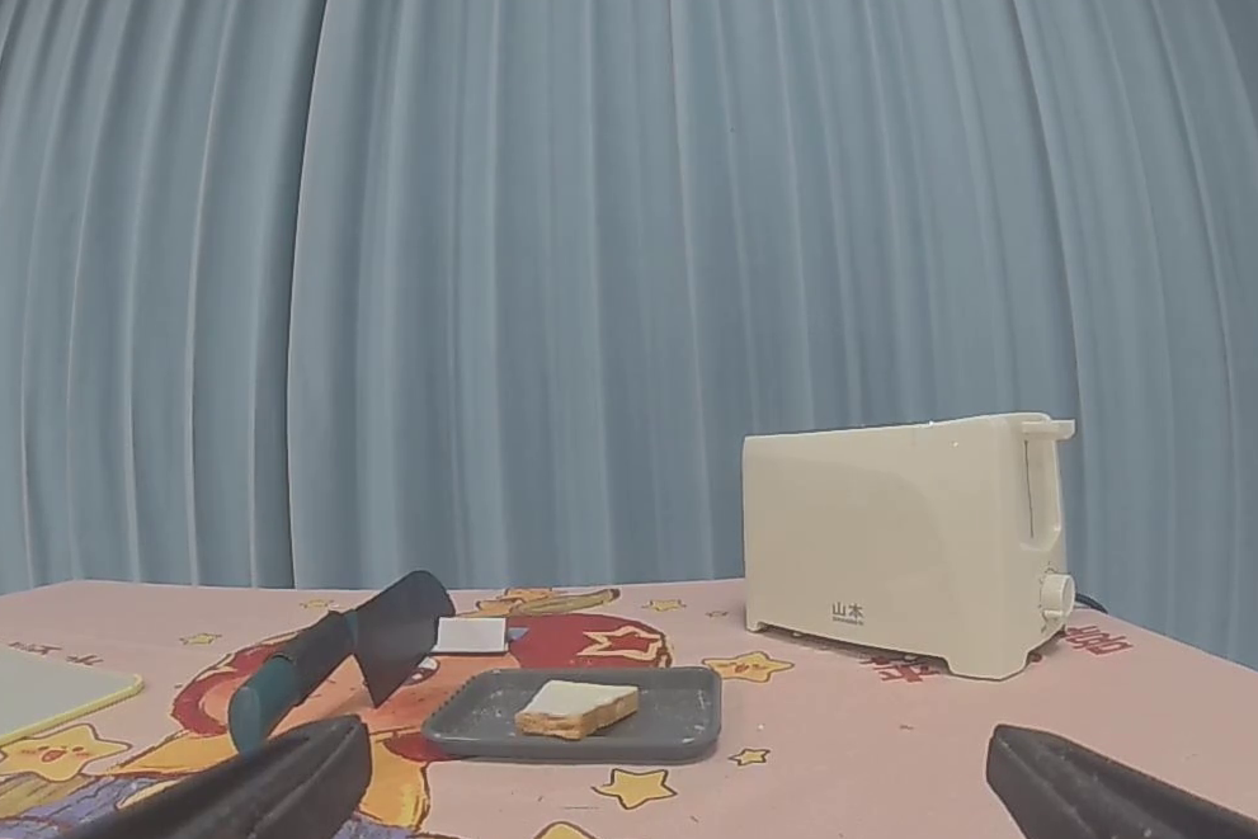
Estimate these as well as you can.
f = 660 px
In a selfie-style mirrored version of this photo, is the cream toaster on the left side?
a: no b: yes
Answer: b
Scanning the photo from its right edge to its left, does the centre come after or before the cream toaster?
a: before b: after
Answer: b
